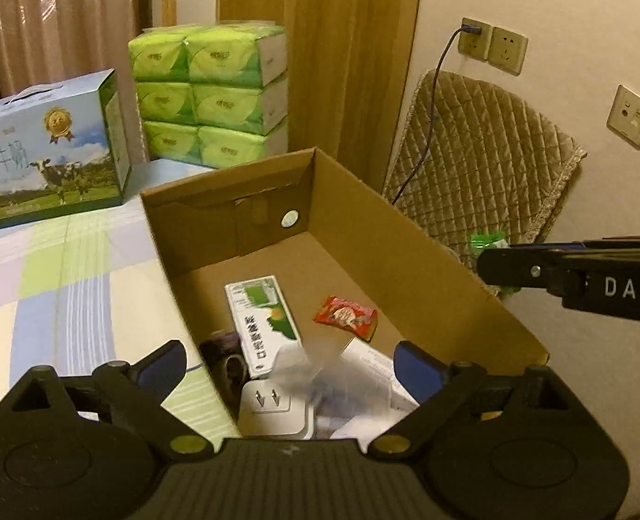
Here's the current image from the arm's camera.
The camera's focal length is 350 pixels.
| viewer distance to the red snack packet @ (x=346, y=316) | 37.6cm |
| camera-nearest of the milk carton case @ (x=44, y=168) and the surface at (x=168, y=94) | the milk carton case @ (x=44, y=168) |
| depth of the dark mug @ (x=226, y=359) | 27.5cm |
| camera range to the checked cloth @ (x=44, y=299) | 34.5cm |
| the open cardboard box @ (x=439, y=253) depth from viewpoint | 29.6cm |
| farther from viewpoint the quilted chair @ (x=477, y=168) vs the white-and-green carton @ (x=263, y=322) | the quilted chair |
